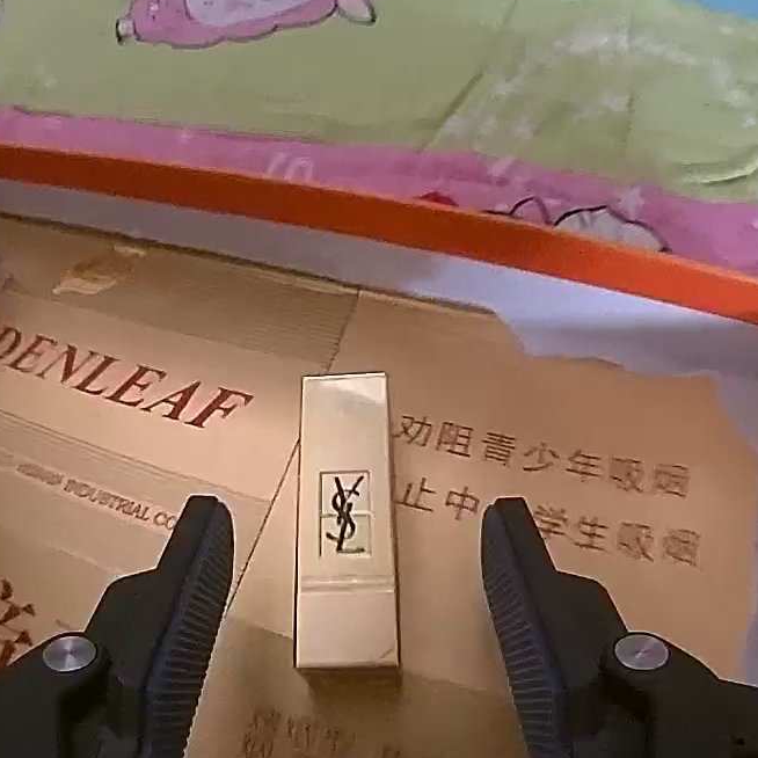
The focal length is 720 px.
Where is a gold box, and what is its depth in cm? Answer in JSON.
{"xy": [347, 621], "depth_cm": 11.6}
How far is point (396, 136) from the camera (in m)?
0.215
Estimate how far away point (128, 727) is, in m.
0.070
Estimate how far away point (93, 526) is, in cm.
14.7
